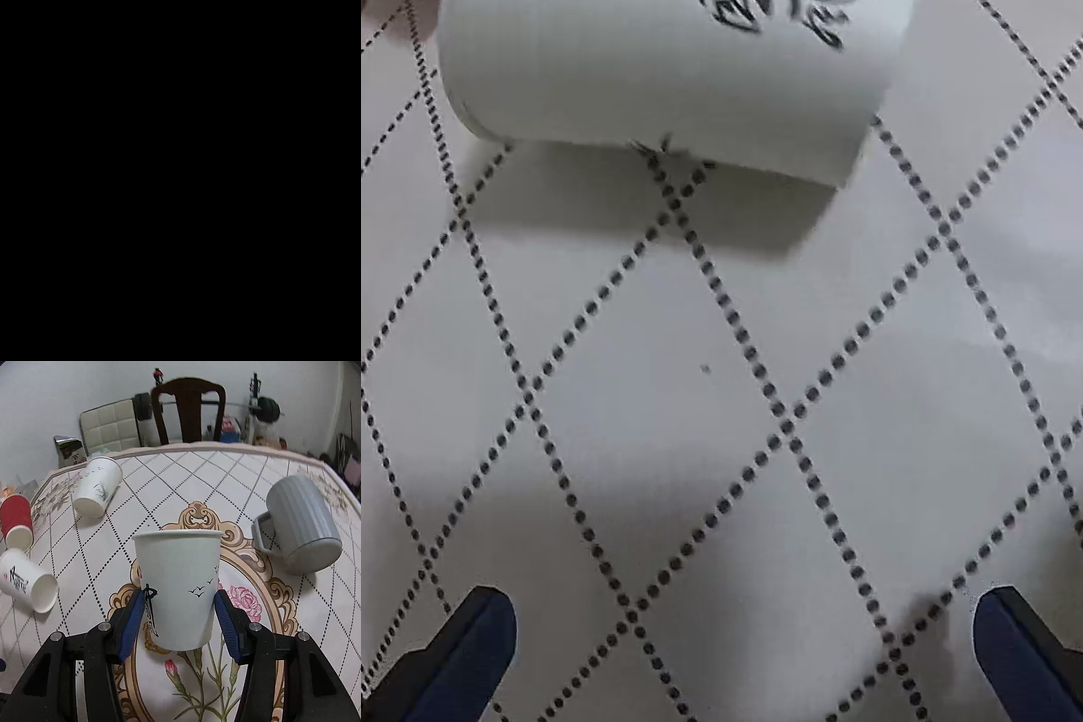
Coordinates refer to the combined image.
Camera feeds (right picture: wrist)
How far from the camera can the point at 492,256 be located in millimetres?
148

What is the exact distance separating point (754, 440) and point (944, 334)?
0.052 metres

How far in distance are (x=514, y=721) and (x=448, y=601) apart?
0.137 feet

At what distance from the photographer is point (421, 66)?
0.164 metres

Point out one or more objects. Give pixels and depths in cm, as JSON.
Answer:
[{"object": "tablecloth", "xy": [738, 447], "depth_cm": 13.1}, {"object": "calligraphy cup", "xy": [673, 35], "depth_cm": 8.7}]

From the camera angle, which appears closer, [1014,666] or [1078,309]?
[1014,666]

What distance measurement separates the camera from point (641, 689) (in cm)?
12.8

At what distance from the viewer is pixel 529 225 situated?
0.147 metres

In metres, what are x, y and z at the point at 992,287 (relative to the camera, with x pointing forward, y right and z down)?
(0.125, 0.066, -0.020)

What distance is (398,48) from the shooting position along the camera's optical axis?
0.554ft

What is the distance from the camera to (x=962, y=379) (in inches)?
4.87

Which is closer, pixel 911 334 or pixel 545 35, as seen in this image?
pixel 545 35

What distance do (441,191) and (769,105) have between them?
11.3 centimetres

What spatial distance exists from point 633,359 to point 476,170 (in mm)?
81

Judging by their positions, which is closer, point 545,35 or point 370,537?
point 545,35

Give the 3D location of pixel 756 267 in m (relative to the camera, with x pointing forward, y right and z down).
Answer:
(0.135, 0.008, -0.023)

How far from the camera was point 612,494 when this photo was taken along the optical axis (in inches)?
5.31

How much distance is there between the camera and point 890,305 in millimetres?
128
